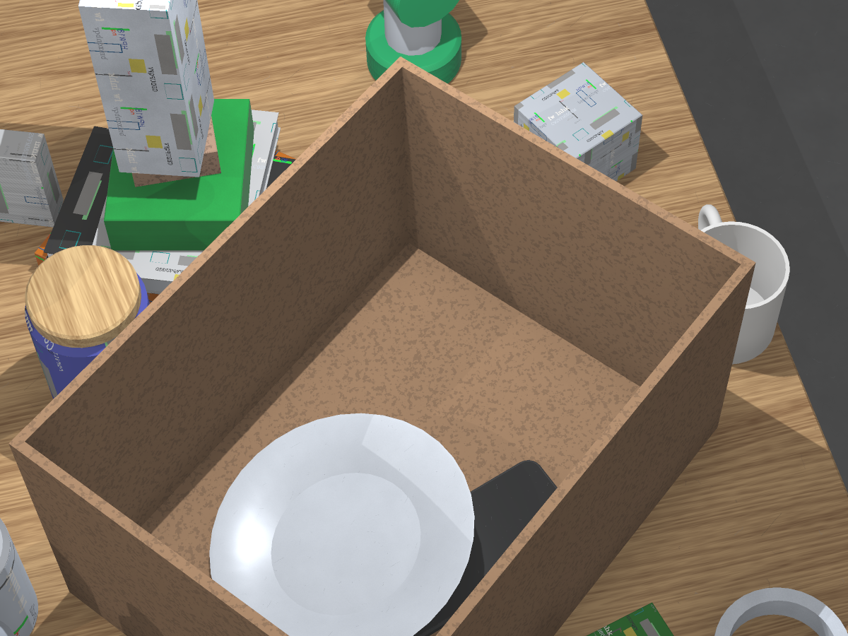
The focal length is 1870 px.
Input: Estimate how far from the lens the plate at (345, 528) is. A rough figure will do.
Output: From the lens, the plate at (345, 528) is about 1.4 meters away.
Input: Camera-to-box at (585, 121) range? A rough figure will do.
Output: In this image, the depth of the box at (585, 121) is roughly 1.5 meters.
Input: Between the box at (585, 121) and the plate at (345, 528), how far is it? A rough figure will do.
Output: Taking depth into account, the plate at (345, 528) and the box at (585, 121) are 0.4 meters apart.
Input: From this vantage point, how far off is the spot at (88, 177)? A rough figure will do.
Output: The depth at the spot at (88, 177) is 1.5 meters.
Input: At what distance from the camera does the spot at (280, 509) appear? A rough figure will do.
Output: The distance from the camera to the spot at (280, 509) is 1.4 meters.
